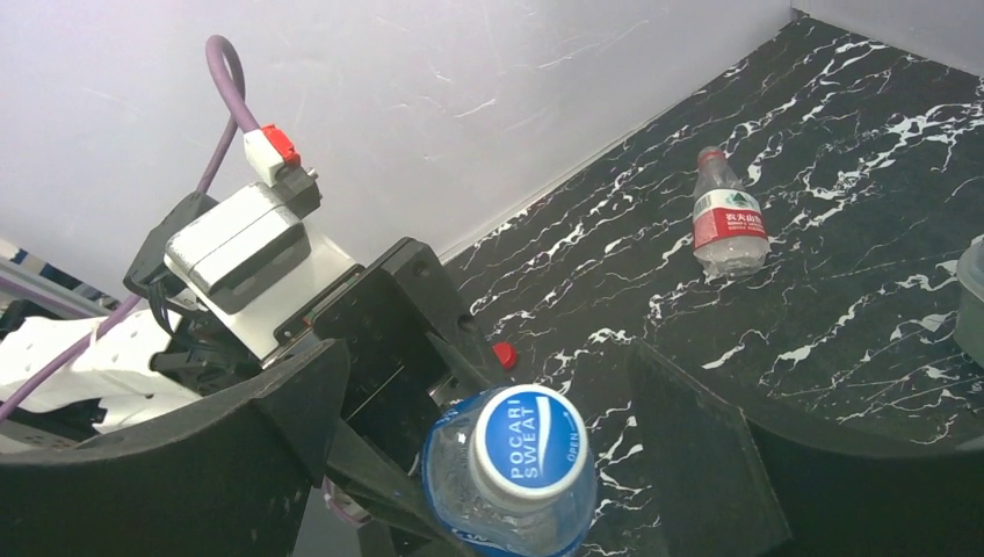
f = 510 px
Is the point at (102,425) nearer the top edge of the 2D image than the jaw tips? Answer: No.
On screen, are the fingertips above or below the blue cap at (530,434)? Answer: In the 2D image, the fingertips are above the blue cap at (530,434).
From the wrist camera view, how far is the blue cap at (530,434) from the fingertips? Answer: The Euclidean distance from the gripper fingertips to the blue cap at (530,434) is 1.2 inches.
